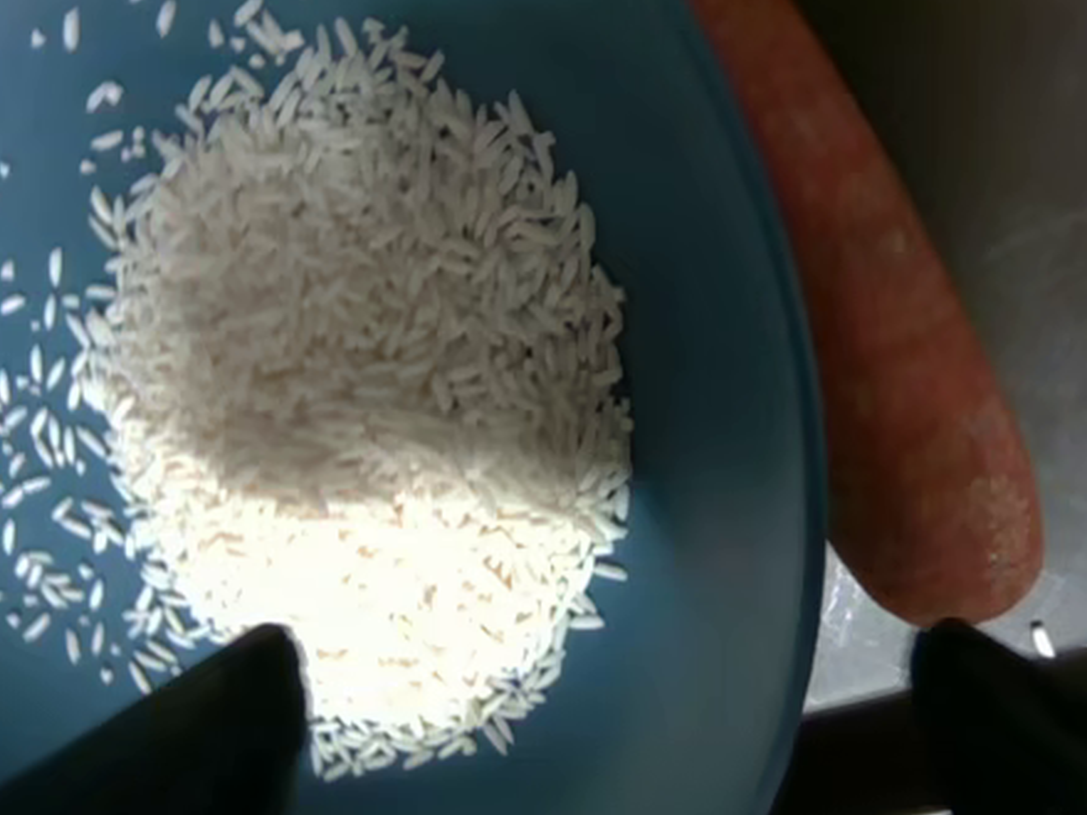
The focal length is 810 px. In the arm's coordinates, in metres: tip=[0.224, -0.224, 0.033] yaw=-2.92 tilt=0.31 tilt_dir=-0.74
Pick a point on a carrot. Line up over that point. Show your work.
Carrot: pixel (937, 544)
Going straight down, the gripper lands at: (631, 560)
Gap right in the image ~ 0.040 m
Gap up in the image ~ 0.011 m
Image right, in the arm's axes = (cos(yaw), sin(yaw)) = (cos(-2.92), sin(-2.92)) = (-0.976, -0.220)
Image up, in the arm's axes = (-sin(yaw), cos(yaw)) = (0.220, -0.976)
Move = gap right * image right + gap up * image up = 0.040 * (-0.976, -0.220) + 0.011 * (0.220, -0.976) = (-0.037, -0.020) m
Target = tip + move = (0.224, -0.224) + (-0.037, -0.020) = (0.187, -0.244) m
Length of the move = sqrt((-0.037)**2 + (-0.020)**2) = 0.042 m
Lined up before moving (within 0.02 m)? 0.042 >= 0.02, so no
